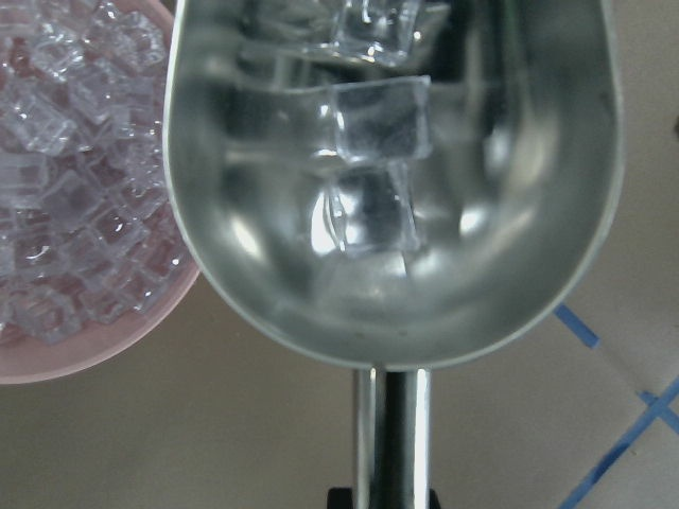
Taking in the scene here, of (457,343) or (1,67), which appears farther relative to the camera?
(1,67)

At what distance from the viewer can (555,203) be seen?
109 mm

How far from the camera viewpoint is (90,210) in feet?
0.849

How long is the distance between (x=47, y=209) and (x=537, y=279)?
0.824 ft

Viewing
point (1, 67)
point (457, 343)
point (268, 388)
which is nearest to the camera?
point (457, 343)

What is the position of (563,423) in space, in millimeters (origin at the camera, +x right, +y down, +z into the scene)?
(163, 125, 357)

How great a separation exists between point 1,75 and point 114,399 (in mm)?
201

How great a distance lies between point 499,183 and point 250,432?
0.278 meters

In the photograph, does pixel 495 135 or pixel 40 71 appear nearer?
pixel 495 135

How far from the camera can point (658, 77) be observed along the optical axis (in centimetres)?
34.2

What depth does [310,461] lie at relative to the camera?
0.339 metres

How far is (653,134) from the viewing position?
34.5 cm

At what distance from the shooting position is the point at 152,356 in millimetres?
322

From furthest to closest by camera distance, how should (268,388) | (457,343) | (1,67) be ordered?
(268,388)
(1,67)
(457,343)

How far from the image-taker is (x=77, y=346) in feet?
0.795

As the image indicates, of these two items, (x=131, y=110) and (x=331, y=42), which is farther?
(x=131, y=110)

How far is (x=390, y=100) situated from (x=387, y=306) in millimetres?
48

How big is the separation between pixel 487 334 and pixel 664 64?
13.58 inches

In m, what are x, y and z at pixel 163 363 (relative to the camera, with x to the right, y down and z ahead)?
(-0.116, 0.073, 0.323)

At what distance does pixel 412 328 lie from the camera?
0.341ft

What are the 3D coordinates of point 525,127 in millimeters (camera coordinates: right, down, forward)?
(42, -29, 113)

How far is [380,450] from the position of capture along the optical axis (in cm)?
10.2

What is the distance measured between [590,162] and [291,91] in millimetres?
71
